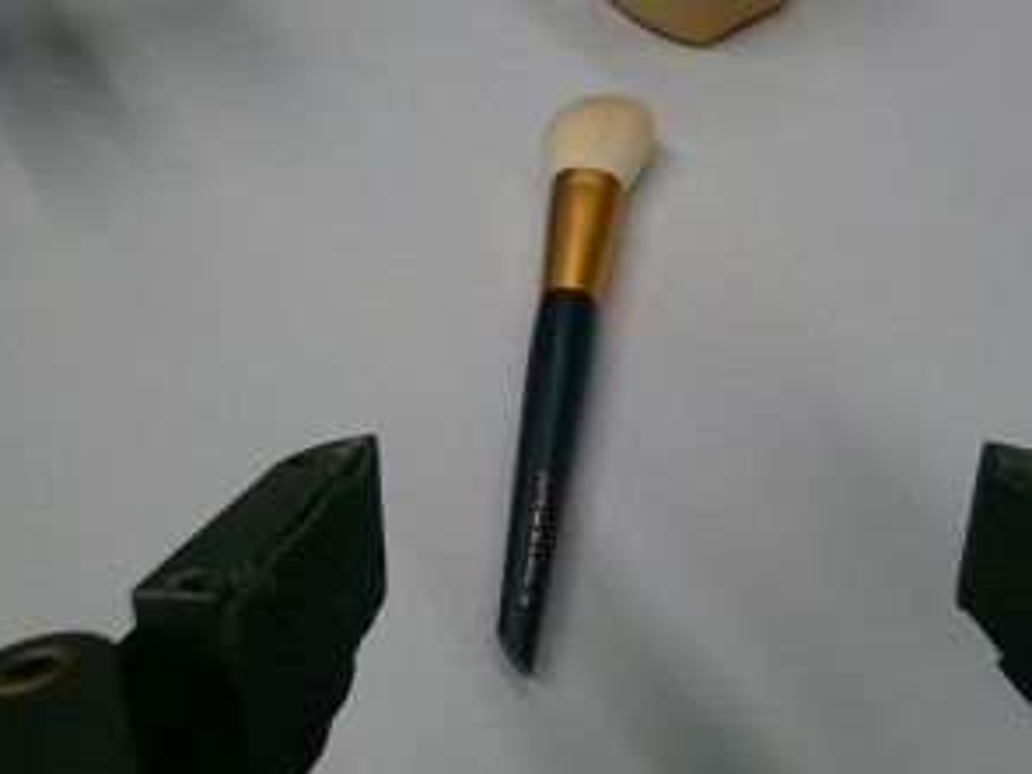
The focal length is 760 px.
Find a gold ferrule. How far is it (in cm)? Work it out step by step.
Pixel: (585, 211)
Edge pixels: (546, 229), (612, 237)
Span in pixels = sqrt((612 - 546)^2 + (237 - 229)^2) = 66 px
Physical span: about 1.9 cm
Distance = focal length * physical span / span in pixels = 760 * 1.9 / 66 = 21.9 cm
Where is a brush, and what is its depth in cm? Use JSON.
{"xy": [599, 131], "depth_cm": 23.0}
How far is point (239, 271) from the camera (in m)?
0.239
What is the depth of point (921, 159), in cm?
24.1
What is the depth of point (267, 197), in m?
0.255
